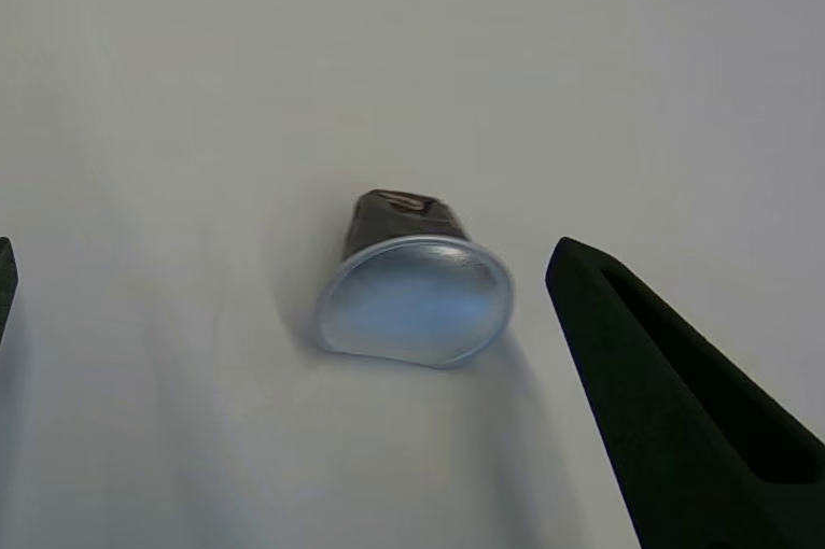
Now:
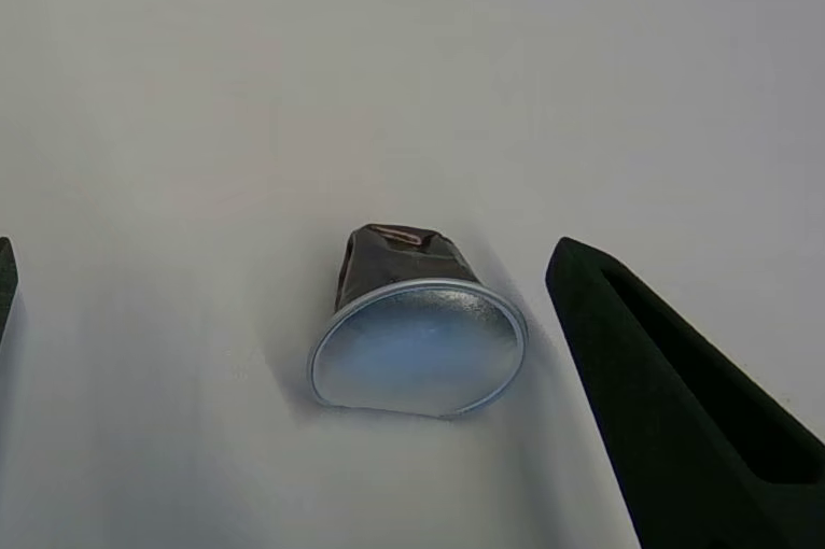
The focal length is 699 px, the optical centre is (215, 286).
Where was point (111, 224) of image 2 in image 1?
[116, 187]
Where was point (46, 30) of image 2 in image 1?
[62, 7]
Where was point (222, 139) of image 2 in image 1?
[221, 112]
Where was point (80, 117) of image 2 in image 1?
[91, 89]
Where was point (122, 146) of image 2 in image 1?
[129, 117]
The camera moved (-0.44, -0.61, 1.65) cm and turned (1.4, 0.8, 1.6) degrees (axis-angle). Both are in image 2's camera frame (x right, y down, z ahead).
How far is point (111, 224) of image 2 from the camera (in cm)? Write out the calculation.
Same point in image 1: (116, 187)
Lens distortion: small
Corrected for the turn = (116, 187) rotated by (-1.4, -0.8, -1.6) degrees = (104, 207)
Parallax in y = 207 - 224 = -17 px
Pixels from centre = 207 - 286 = -79 px
Depth = (focal length · move down - pixels from centre · move ahead) / parallax = (699 · (-0.61) - (-79) · 1.65) / (-17) = (-426.39 - (-130.35)) / (-17) = -296.04 / (-17) = 17.4 cm
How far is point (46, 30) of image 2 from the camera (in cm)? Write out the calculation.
Same point in image 1: (62, 7)
Lens distortion: small
Corrected for the turn = (62, 7) rotated by (-1.4, -0.8, -1.6) degrees = (46, 30)
Parallax in x = 46 - 46 = 0 px, too small to triangulate
Depth by eye ≈ 20.9 cm
